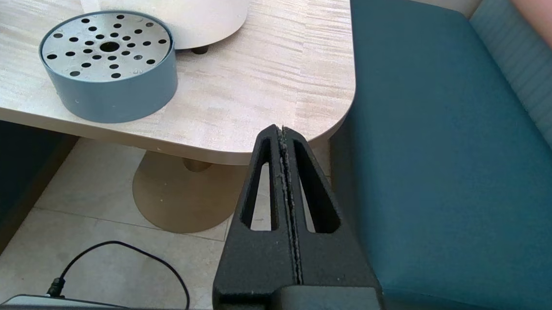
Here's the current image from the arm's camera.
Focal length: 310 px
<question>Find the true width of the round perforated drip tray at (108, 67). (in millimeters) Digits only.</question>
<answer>113</answer>
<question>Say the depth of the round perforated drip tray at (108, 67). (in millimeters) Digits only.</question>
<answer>280</answer>
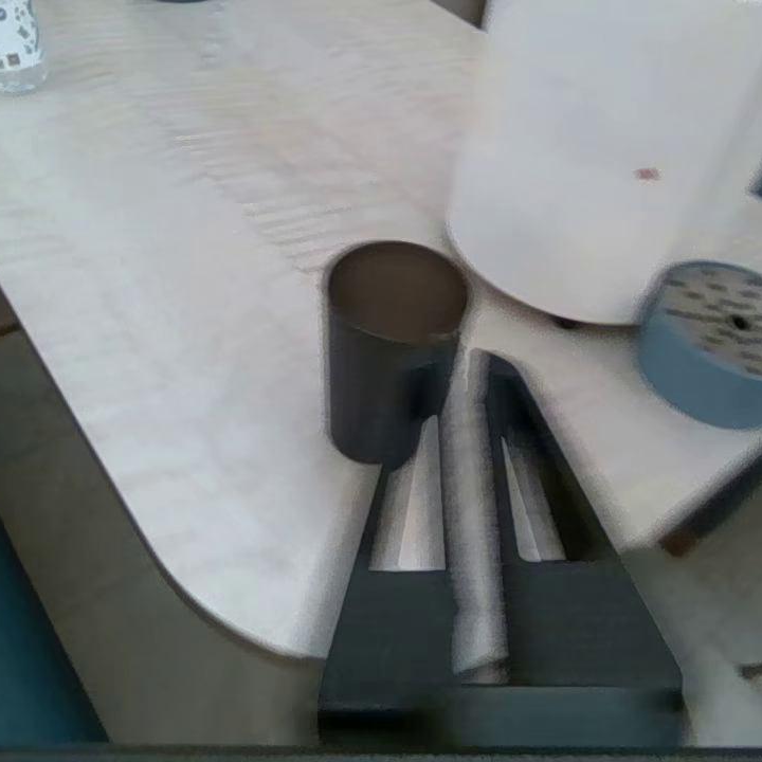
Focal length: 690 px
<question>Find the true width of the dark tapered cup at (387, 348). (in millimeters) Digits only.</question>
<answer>68</answer>
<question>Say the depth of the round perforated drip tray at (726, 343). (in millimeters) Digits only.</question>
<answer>460</answer>
